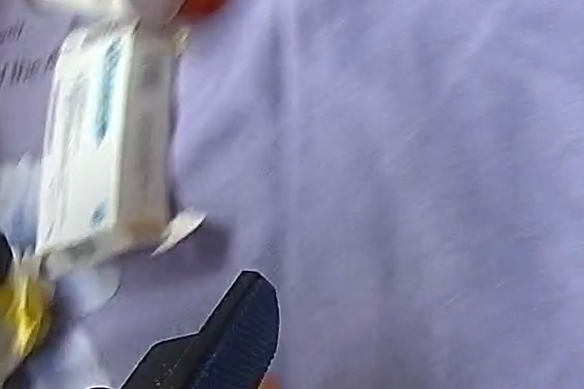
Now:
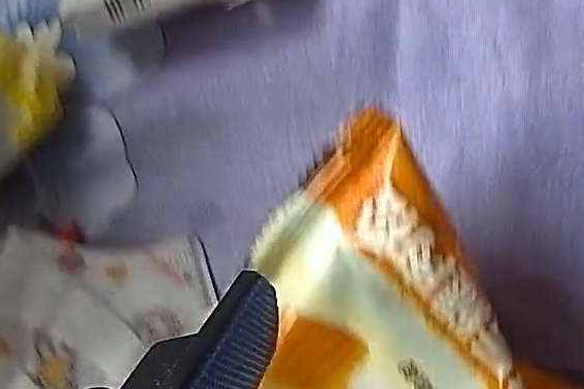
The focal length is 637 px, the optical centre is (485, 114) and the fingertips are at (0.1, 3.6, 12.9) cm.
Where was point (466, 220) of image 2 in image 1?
out of view
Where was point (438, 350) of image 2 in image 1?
out of view
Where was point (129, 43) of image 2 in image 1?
[92, 274]
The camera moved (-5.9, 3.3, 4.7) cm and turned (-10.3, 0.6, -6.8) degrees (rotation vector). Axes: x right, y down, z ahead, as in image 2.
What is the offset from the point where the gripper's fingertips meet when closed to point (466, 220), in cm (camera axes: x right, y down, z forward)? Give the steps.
Same point in image 1: out of view, so can't triangulate
Estimated depth ≈ 18.0 cm
Right of the camera = (x − centre x) × depth / focal length = (466 − 485) × 18.0 / 637 = -0.5 cm
Down from the camera = (y − centre y) × depth / focal length = (220 − 114) × 18.0 / 637 = 3.0 cm
Offset = (right, down, depth) − fingertips = (-0.5, 3.0, 18.0) − (0.1, 3.6, 12.9) = (-0.6, -0.6, 5.1) cm
Between the fingers? no
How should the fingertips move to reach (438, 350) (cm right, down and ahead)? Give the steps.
Same point in image 1: out of view, so can't triangulate
Estimated depth ≈ 12.9 cm
Right of the camera ≈ -1.0 cm
Down from the camera ≈ 5.0 cm
Offset = (right, down, depth) − fingertips = (-1.0, 5.0, 12.9) − (0.1, 3.6, 12.9) = (-1.1, 1.4, 0.0) cm
Between the fingers? maybe
